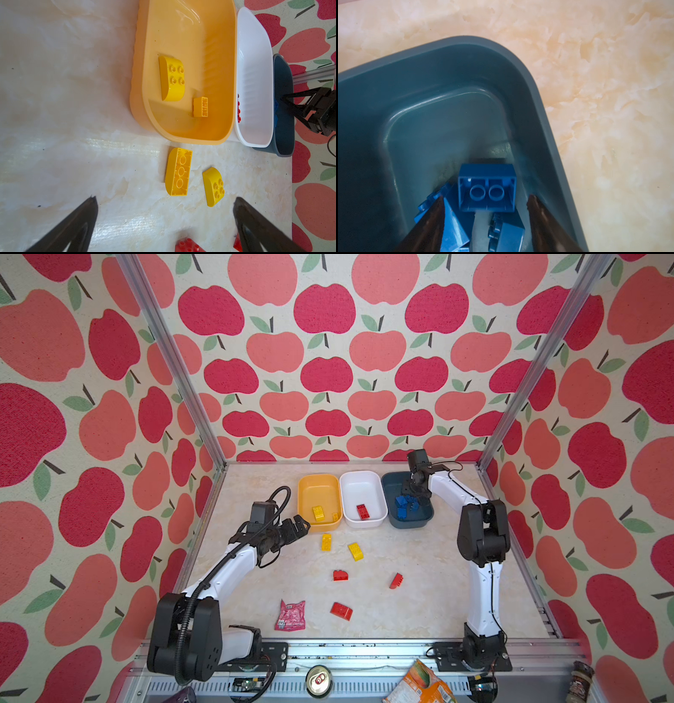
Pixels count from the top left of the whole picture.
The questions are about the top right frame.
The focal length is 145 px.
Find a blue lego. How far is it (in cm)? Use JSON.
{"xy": [487, 188], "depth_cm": 12.2}
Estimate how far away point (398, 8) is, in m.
0.16
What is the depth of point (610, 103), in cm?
15.7
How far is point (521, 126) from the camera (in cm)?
12.8
